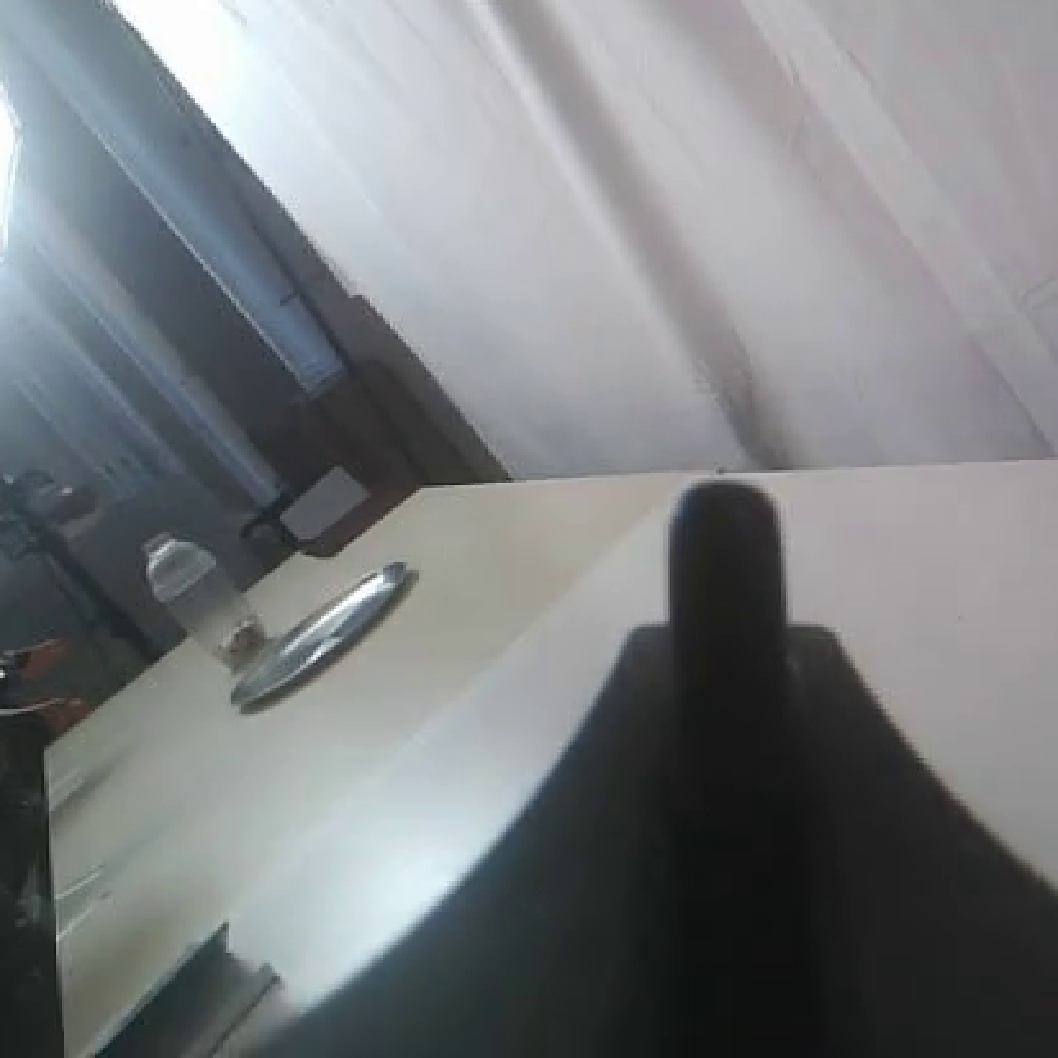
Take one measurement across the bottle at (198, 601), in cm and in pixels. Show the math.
Real size ~ 8.2 cm
Endpoints: (179, 619), (227, 577)
Size in pixels = sqrt((227 - 179)**2 + (619 - 577)**2) = 64 px
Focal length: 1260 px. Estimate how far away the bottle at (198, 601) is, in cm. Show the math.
Distance = focal length * real size / size in pixels = 1260 * 8.2 / 64 = 161.4 cm
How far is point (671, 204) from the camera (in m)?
1.07
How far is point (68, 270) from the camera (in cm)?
269.7
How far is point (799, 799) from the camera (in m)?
0.09
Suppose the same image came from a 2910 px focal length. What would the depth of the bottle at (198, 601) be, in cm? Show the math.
Distance = focal length * real size / size in pixels = 2910 * 8.2 / 64 = 372.8 cm
